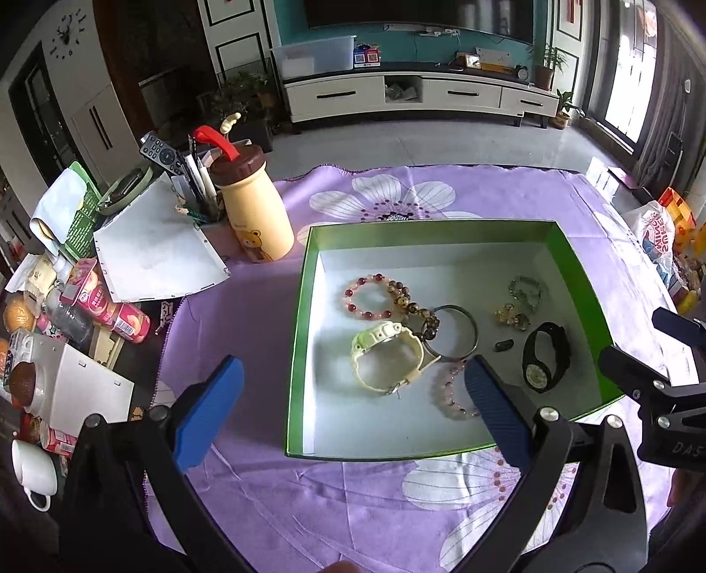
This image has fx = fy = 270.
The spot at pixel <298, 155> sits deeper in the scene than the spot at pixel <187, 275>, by 3.8 feet.
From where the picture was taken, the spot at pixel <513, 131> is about 4.9 feet away.
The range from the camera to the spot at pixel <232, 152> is 0.8 feet.
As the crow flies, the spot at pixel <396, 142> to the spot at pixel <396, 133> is 0.4 feet.
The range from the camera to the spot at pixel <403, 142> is 4.6 feet.
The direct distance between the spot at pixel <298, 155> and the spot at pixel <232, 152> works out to 4.3 feet.
